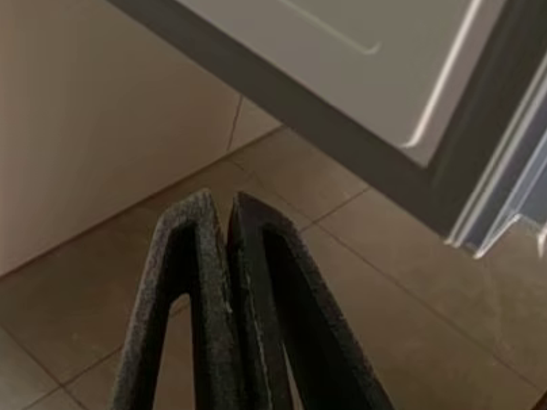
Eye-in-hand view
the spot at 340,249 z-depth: 145.2 cm
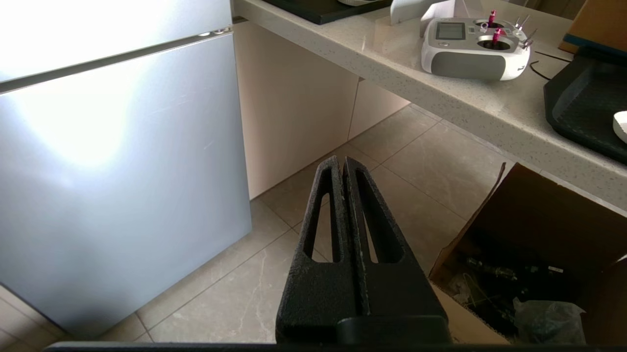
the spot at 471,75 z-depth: 44.5 cm
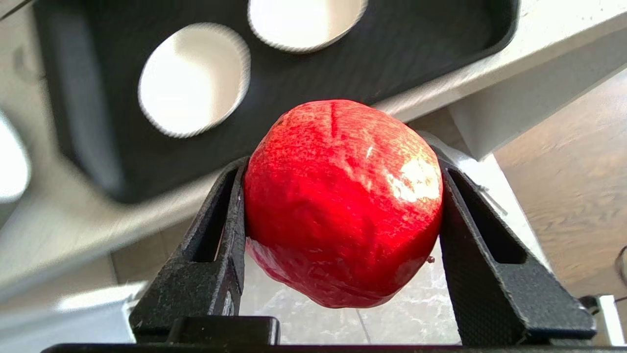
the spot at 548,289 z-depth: 6.6 cm
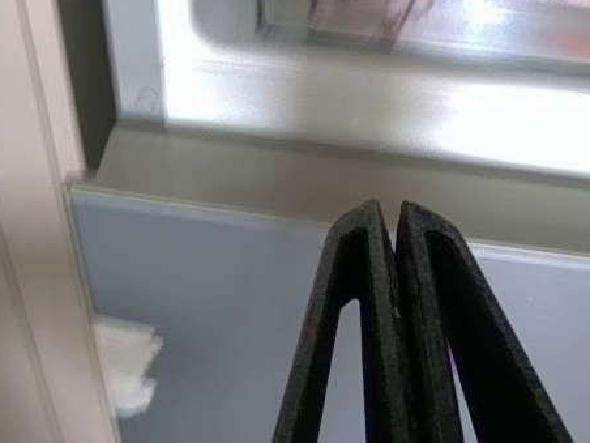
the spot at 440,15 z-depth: 45.2 cm
